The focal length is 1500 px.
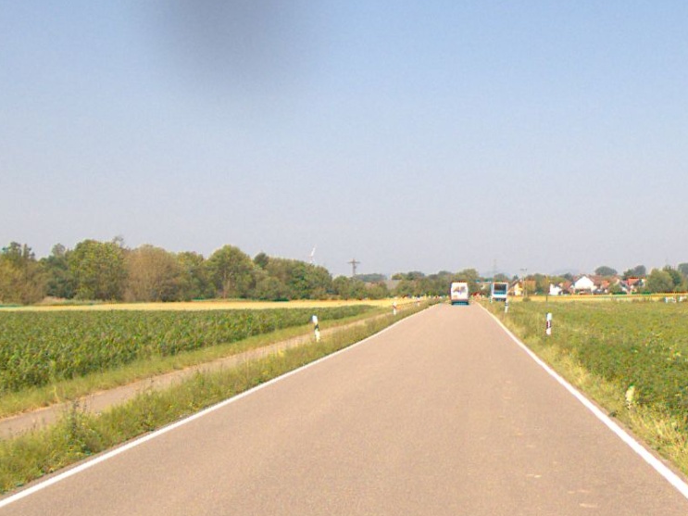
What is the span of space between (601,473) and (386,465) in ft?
6.45

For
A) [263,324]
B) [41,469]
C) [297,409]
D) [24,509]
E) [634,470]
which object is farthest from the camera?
[263,324]

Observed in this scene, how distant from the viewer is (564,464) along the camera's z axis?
1341 centimetres

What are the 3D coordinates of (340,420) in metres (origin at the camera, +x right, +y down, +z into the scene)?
(-0.05, 1.96, 18.98)

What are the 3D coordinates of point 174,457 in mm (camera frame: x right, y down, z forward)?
(-1716, 1943, 15495)

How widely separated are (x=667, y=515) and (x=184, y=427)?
10.2 metres

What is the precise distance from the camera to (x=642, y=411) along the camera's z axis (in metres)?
17.7

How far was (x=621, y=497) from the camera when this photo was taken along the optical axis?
11.2 metres

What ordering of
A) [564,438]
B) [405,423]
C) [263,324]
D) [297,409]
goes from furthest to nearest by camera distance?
[263,324] → [297,409] → [405,423] → [564,438]

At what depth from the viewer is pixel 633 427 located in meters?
17.4

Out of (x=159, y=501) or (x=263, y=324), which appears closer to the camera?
(x=159, y=501)

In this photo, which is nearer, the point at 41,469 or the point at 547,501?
the point at 547,501

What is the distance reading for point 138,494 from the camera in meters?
12.5

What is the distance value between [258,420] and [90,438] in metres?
3.56

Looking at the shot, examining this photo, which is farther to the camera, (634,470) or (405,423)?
(405,423)

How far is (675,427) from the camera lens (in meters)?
15.6

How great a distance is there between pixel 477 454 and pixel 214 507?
3598mm

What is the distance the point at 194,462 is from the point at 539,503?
490cm

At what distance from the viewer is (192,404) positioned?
22.3 meters

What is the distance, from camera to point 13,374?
31066 millimetres

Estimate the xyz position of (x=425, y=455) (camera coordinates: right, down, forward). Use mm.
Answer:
(787, 1812, 14392)

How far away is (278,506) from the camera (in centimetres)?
1114

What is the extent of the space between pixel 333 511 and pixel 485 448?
14.7 ft
